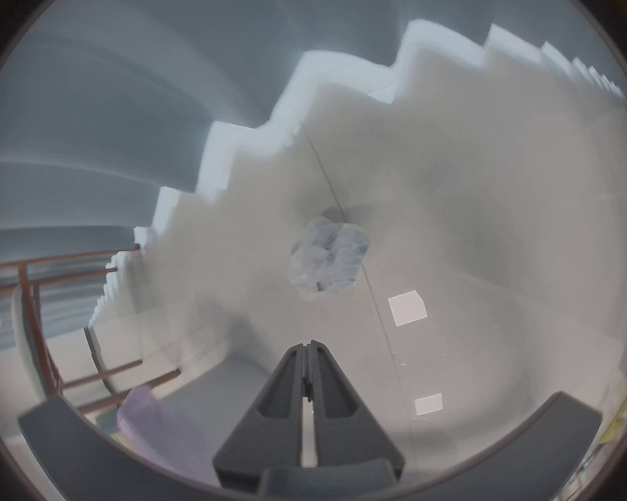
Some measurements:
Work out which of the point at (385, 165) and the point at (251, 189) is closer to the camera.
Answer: point at (385, 165)
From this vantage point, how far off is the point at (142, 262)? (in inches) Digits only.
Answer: 17.5
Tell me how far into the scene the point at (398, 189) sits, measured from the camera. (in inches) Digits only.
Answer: 8.5
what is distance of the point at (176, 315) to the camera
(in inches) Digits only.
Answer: 15.5
